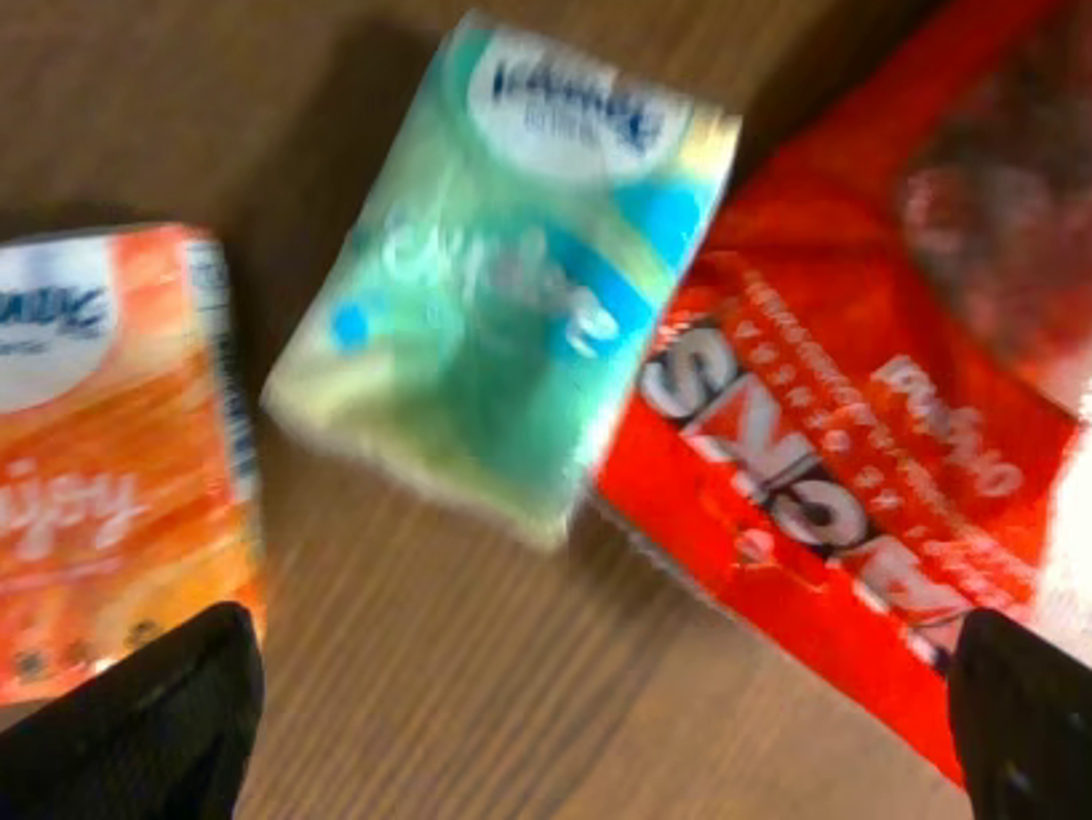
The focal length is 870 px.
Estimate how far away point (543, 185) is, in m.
0.14
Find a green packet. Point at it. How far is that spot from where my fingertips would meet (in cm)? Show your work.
Where the fingertips would meet: at (599, 654), depth ≈ 9.5 cm
Green packet: at (457, 364), depth ≈ 13.8 cm
Ahead = object depth - fingertip depth = 13.8 - 9.5 = 4.3 cm
Right of the fingertips ≈ -2.3 cm
Down from the fingertips ≈ -3.0 cm
Distance = √(ahead² + right² + down²) = √(4.3² + (-2.3)² + (-3.0)²) = 5.7 cm
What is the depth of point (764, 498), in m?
0.15
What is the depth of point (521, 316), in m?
0.14
